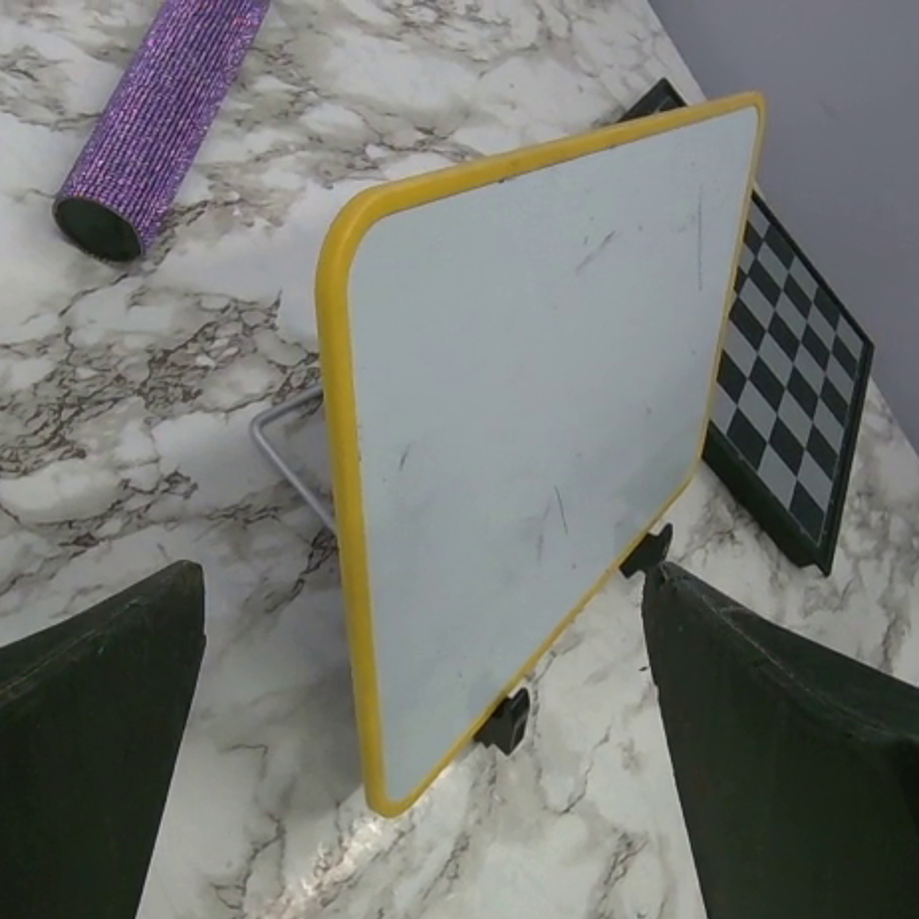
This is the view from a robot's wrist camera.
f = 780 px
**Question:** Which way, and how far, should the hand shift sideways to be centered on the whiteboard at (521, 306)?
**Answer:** right 2.5 centimeters

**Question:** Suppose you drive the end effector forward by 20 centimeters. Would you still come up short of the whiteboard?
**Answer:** no

